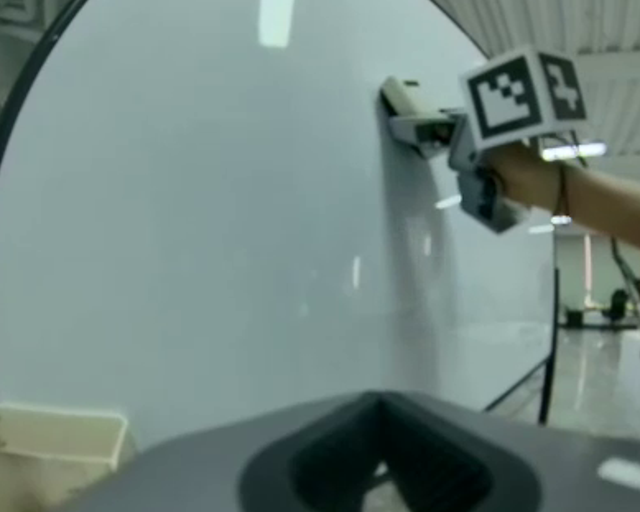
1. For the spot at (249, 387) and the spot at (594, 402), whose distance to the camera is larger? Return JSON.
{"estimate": "spot at (594, 402)"}
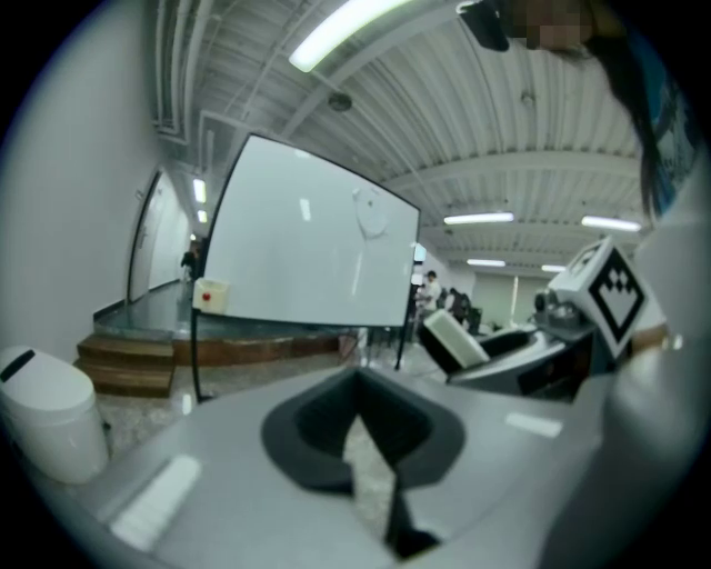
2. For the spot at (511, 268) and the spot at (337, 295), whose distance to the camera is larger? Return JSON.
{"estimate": "spot at (511, 268)"}
